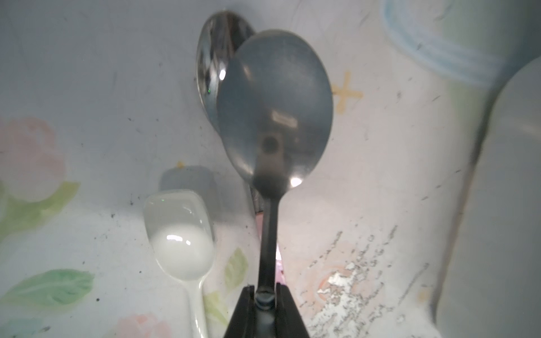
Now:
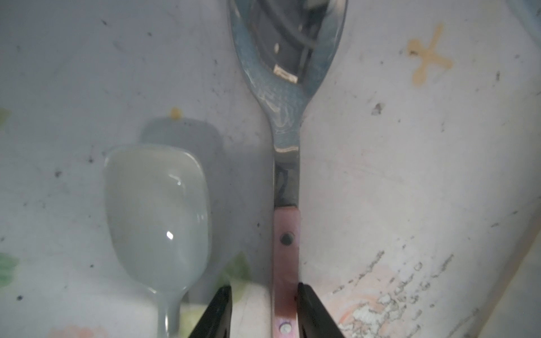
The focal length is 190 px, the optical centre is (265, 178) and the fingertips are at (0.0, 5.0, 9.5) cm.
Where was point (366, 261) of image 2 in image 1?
[330, 240]
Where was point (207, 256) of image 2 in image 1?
[214, 253]
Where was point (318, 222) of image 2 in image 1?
[288, 218]
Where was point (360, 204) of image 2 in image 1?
[316, 201]
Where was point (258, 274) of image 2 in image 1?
[252, 261]
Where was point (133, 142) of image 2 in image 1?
[157, 188]
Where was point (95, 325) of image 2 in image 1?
[147, 312]
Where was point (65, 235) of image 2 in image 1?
[121, 254]
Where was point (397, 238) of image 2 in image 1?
[350, 220]
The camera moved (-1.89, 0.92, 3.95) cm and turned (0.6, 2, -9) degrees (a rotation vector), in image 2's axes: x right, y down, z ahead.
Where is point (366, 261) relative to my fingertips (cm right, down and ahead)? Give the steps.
Same point in image 1: (330, 240)
Lens distortion: small
Without the rotation = (330, 240) rotated by (-0.6, -2, 9) degrees = (312, 250)
Parallax in x = 312 − 366 = -54 px
Pixels from centre = 312 − 265 = 47 px
Depth = (focal length × move right − pixels from centre × move ahead) / parallax = (190 × (-1.89) − 47 × 3.95) / (-54) = (-359.1 − 185.65) / (-54) = -544.75 / (-54) = 10.1 cm
Right of the camera ≈ 5.4 cm
Down from the camera ≈ 4.1 cm
Offset = (right, down, depth) − fingertips = (5.4, 4.1, 10.1) − (0.0, 5.0, 9.5) = (5.4, -0.9, 0.6) cm
Between the fingers? no
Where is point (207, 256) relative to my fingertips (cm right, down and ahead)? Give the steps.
Same point in image 1: (214, 253)
Lens distortion: small, but non-square pixels can throw off triangulation
Depth by eye ≈ 8.1 cm
Right of the camera ≈ -2.5 cm
Down from the camera ≈ 3.1 cm
Offset = (right, down, depth) − fingertips = (-2.5, 3.1, 8.1) − (0.0, 5.0, 9.5) = (-2.5, -1.9, -1.4) cm
Between the fingers? no
